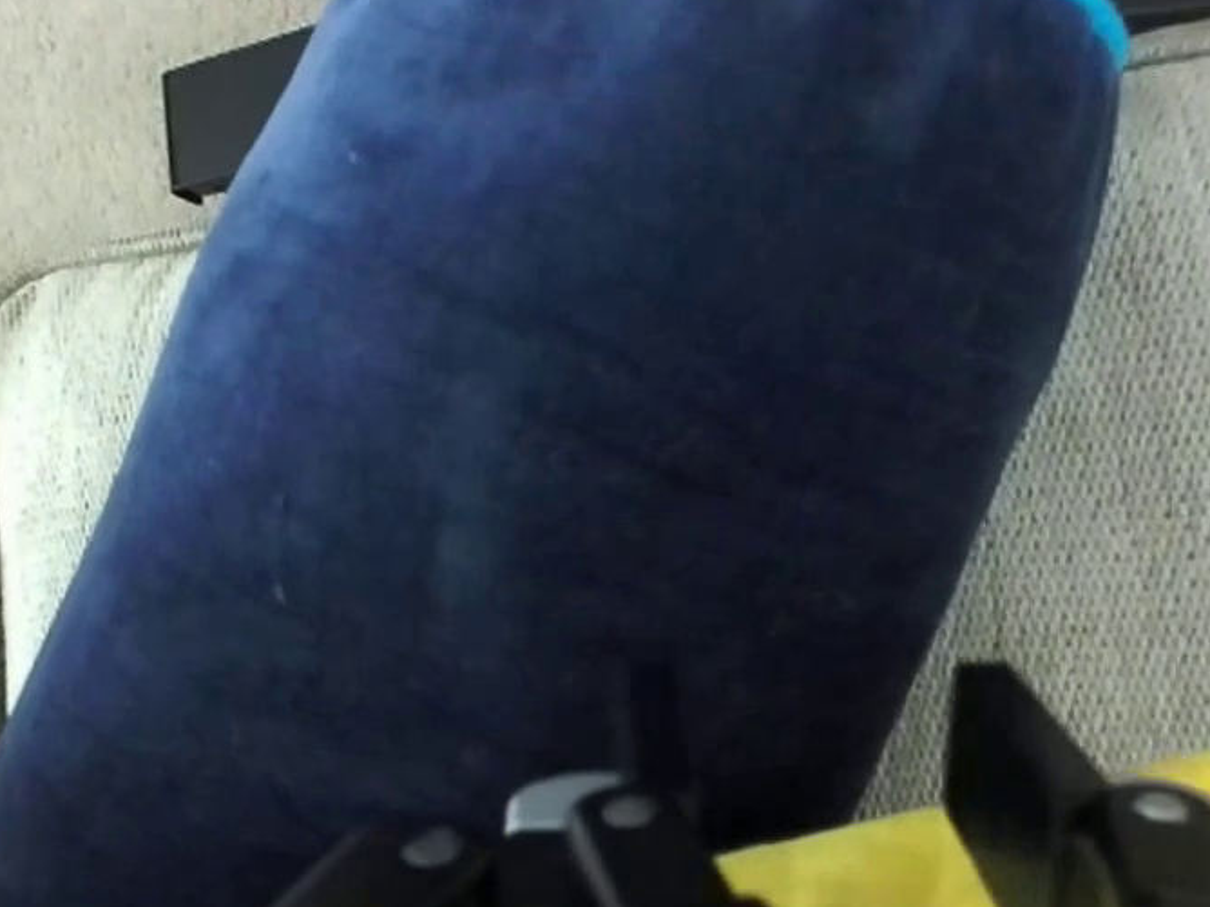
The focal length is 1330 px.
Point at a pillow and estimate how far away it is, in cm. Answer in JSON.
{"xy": [575, 390], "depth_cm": 22.9}
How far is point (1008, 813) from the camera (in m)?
0.148
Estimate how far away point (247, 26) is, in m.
0.935
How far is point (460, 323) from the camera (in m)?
0.231
